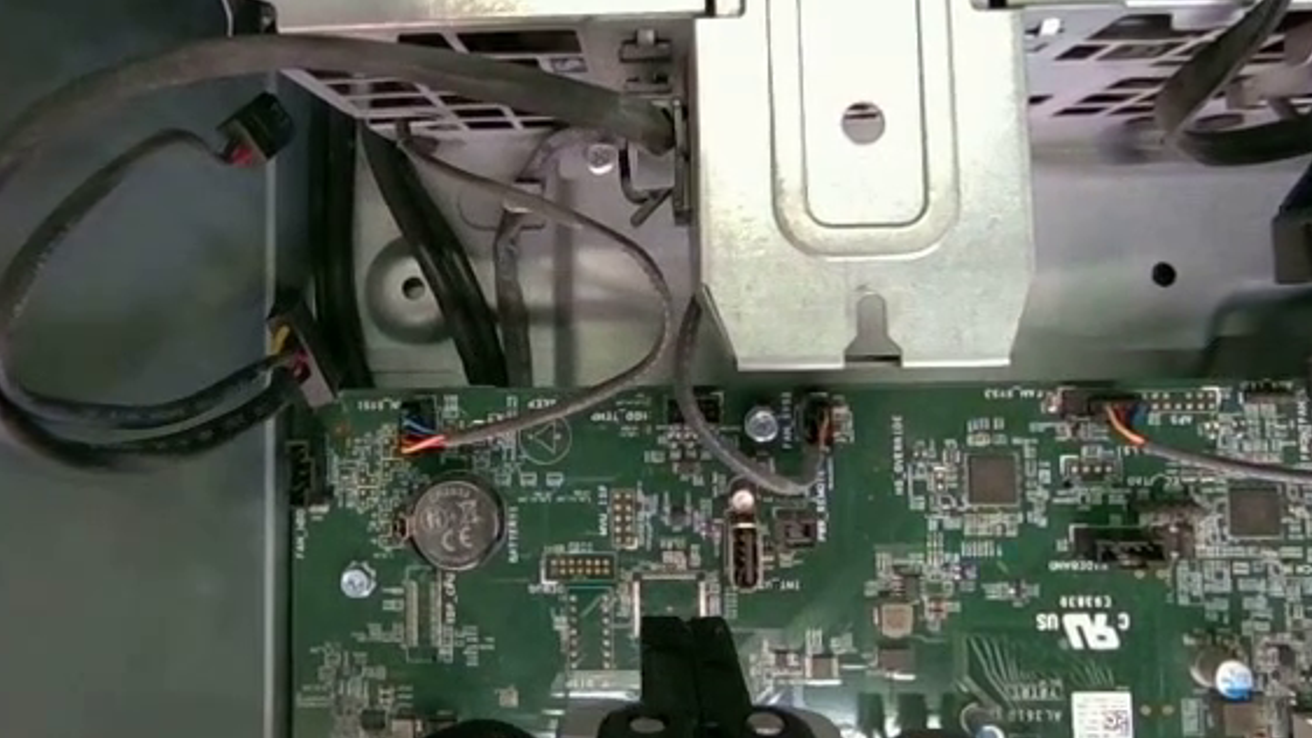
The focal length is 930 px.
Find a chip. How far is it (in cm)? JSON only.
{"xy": [993, 477], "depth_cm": 20.9}
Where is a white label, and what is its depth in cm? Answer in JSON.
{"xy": [1103, 715], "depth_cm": 20.5}
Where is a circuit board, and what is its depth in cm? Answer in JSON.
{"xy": [998, 575], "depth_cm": 20.8}
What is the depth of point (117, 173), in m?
0.135
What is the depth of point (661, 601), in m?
0.212
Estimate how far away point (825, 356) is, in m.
0.133
